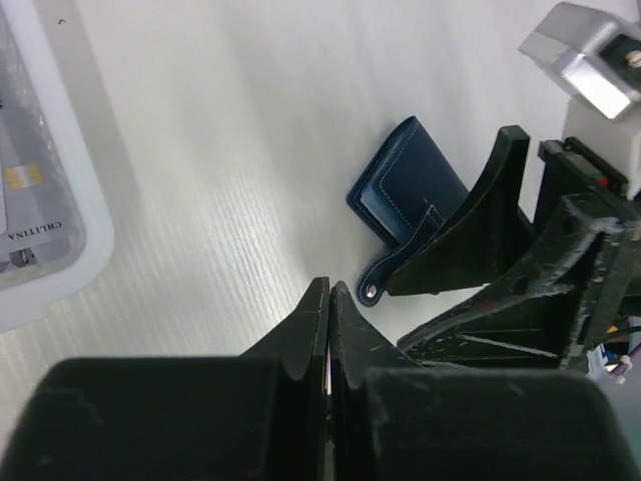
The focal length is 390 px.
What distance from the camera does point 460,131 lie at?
314 millimetres

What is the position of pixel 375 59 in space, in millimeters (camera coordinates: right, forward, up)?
(34, 269, 125)

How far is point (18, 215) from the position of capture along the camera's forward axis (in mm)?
152

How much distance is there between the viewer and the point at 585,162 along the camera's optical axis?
0.17 m

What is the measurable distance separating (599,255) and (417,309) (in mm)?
147

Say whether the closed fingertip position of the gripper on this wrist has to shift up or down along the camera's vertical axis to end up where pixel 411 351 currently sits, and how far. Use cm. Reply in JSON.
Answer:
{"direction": "down", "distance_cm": 3.9}

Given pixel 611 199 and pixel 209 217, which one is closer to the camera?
pixel 611 199

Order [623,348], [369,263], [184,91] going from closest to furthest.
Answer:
[184,91] → [369,263] → [623,348]

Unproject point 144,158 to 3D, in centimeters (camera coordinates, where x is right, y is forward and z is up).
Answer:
(-8.7, 18.7, 4.0)

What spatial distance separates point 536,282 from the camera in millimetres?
163

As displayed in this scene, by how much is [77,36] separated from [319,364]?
188 mm

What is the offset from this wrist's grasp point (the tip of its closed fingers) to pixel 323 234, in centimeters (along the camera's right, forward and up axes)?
(-0.3, 9.1, 2.3)

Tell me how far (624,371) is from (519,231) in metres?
0.35

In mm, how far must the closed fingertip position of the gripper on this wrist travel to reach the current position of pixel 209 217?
87

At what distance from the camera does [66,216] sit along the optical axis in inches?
6.36

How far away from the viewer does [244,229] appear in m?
0.21

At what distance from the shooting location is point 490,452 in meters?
0.03

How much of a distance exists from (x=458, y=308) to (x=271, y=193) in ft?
0.38

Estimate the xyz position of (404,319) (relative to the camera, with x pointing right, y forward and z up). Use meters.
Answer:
(0.055, 0.275, -0.055)

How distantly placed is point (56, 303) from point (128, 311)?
0.03m

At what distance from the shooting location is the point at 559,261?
154 millimetres

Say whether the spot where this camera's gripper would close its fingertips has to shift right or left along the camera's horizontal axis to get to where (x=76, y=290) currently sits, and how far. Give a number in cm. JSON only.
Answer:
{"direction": "left", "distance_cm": 8.8}

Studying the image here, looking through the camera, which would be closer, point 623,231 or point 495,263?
point 623,231

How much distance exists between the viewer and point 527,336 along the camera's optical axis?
190 millimetres

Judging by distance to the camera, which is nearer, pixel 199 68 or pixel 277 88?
pixel 199 68

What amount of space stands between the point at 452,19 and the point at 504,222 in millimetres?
191

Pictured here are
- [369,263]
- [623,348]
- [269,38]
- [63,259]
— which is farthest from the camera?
[623,348]
